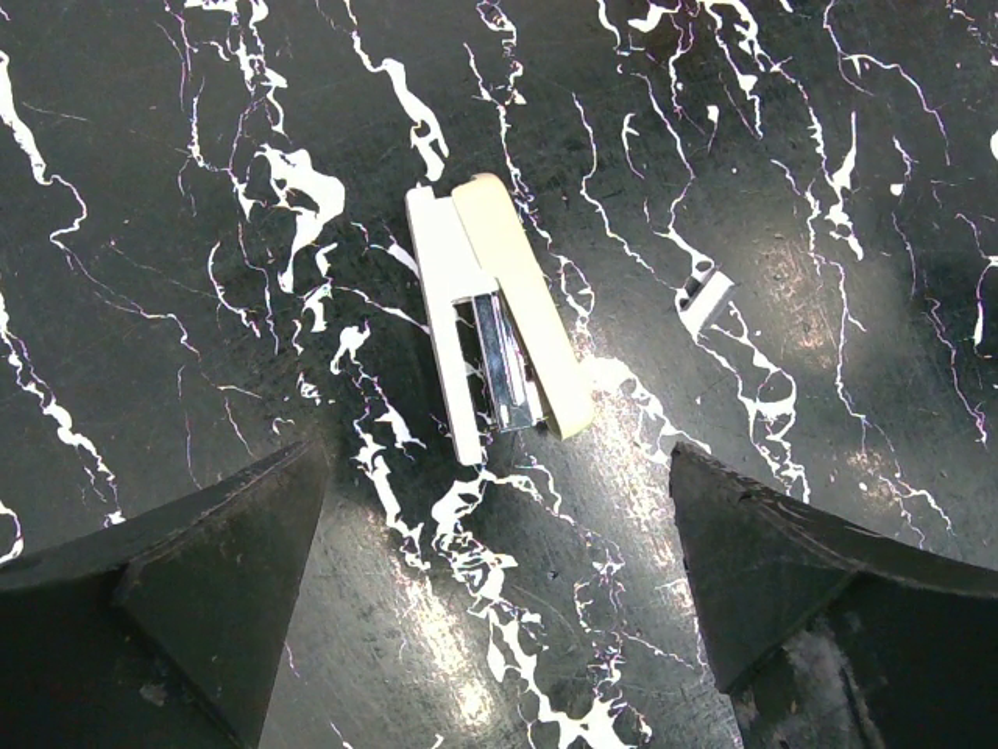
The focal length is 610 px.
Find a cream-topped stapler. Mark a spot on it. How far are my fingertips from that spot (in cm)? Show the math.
Where the fingertips would meet: at (493, 459), depth ≈ 14.9 cm
Cream-topped stapler: at (476, 258), depth ≈ 22.1 cm
Ahead = object depth - fingertip depth = 22.1 - 14.9 = 7.2 cm
Right of the fingertips ≈ -0.7 cm
Down from the fingertips ≈ -6.4 cm
Straight-line distance = √(ahead² + right² + down²) = √(7.2² + (-0.7)² + (-6.4)²) = 9.7 cm
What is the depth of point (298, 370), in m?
0.242
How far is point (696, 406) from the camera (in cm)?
25.9
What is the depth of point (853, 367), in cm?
26.7
